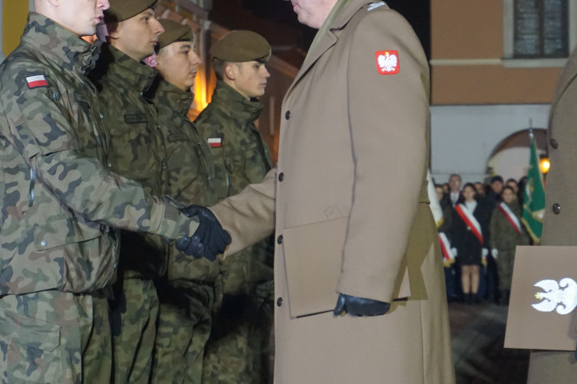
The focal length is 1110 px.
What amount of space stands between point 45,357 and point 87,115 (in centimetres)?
99

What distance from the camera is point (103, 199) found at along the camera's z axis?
13.5 feet

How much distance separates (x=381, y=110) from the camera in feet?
11.7

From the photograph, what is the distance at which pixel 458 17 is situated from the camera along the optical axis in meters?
25.5

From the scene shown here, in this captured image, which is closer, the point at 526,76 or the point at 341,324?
the point at 341,324

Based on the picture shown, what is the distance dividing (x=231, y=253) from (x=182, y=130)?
1605 mm

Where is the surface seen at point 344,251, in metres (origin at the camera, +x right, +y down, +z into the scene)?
(0.18, 0.19, 3.53)

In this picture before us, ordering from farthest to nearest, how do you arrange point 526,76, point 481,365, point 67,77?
point 526,76 > point 481,365 > point 67,77

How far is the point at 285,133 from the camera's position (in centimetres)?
391

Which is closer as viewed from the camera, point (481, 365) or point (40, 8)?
point (40, 8)

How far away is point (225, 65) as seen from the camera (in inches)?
266

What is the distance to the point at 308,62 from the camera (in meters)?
3.91

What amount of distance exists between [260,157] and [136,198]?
2413 mm

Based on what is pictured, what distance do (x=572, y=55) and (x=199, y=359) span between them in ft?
10.5

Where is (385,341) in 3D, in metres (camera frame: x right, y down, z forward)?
(0.31, 0.48, 3.61)

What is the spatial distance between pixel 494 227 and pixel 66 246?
1476 cm

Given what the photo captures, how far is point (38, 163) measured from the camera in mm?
4121

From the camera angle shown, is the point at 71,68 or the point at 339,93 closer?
the point at 339,93

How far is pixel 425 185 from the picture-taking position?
3.74 m

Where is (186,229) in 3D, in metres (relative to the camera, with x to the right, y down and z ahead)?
(-0.39, 0.14, 4.32)

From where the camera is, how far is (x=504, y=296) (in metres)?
17.9

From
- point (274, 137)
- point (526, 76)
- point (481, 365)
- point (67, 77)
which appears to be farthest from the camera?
point (274, 137)

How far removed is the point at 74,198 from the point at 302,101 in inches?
36.3
